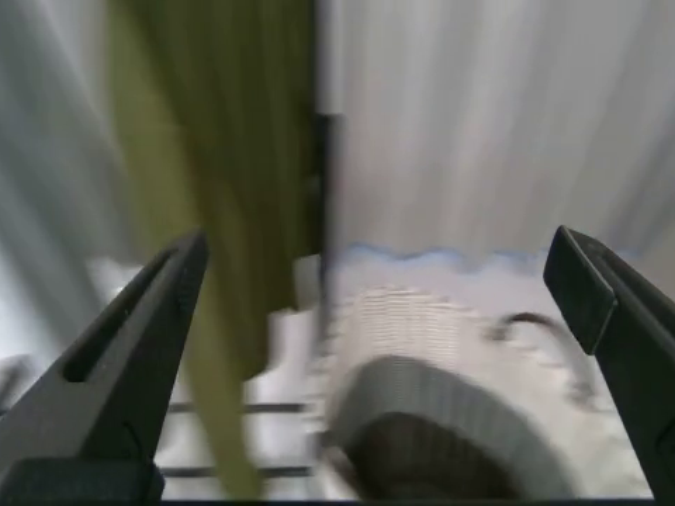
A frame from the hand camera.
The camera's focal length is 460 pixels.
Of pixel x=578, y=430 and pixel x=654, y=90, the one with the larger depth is pixel x=654, y=90.
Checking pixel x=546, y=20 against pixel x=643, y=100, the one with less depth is pixel x=546, y=20.
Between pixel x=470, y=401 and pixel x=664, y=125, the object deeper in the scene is pixel x=664, y=125.
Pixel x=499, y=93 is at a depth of 1.076 m.
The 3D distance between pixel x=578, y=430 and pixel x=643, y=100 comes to 0.900 m.
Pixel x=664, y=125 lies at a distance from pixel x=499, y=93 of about 0.475 m.
